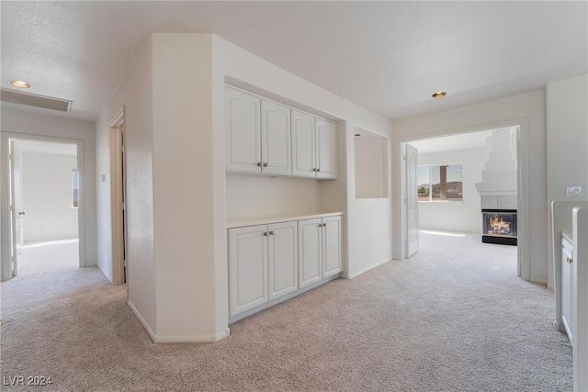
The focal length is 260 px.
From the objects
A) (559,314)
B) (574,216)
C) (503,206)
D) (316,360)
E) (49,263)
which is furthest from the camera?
(503,206)

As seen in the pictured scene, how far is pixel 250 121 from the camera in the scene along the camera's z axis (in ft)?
8.14

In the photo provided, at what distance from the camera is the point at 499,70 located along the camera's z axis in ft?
8.90

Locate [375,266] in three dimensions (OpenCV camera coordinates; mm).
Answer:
(1267, 1102, 4008)

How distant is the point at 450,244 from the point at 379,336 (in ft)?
15.3

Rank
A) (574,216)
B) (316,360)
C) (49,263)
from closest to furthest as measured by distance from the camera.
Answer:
1. (574,216)
2. (316,360)
3. (49,263)

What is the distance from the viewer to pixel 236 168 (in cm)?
238

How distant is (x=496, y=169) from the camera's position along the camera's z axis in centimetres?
632

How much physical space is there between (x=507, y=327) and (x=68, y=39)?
168 inches

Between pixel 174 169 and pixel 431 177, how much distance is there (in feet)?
27.7

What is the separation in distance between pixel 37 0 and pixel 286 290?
290 centimetres

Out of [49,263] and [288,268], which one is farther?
[49,263]

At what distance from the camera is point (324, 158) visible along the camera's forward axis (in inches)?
132

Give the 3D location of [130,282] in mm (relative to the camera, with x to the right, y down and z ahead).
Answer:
(-1634, 865, 2578)

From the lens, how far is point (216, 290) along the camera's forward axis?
202cm

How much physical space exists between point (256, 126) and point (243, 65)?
543 mm

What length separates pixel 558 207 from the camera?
214 cm

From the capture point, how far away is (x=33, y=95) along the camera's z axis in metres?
3.11

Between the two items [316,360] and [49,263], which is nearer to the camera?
[316,360]

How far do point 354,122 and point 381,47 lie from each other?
143cm

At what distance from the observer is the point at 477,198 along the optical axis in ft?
24.5

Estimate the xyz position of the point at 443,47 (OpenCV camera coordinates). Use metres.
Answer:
(1.31, -1.31, 2.26)

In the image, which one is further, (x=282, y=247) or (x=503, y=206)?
(x=503, y=206)
